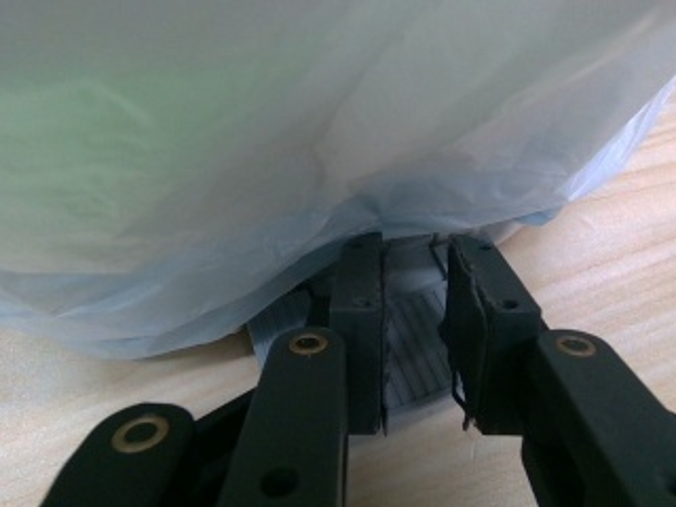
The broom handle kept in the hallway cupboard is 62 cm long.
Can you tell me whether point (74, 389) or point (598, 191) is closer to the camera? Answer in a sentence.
Point (74, 389) is nearer.
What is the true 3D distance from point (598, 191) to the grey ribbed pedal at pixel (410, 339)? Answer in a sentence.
They're about 3.8 inches apart.
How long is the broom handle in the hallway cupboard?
62 cm
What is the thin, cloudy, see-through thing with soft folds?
A plastic bag
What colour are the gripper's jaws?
Black
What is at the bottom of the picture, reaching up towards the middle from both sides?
A robot gripper
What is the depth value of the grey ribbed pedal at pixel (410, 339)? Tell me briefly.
4.1 inches or so.
